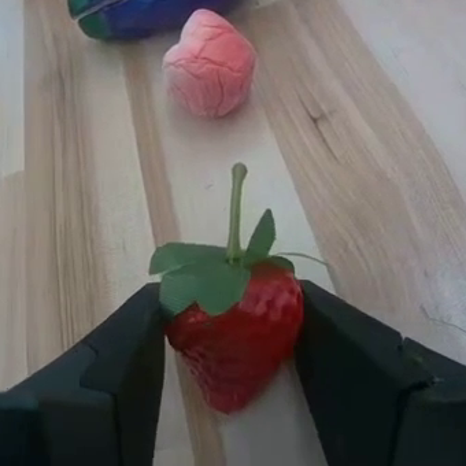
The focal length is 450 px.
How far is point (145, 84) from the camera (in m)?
0.164
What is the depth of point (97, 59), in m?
0.179
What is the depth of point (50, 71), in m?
0.184
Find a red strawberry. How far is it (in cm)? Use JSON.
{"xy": [235, 325], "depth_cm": 9.0}
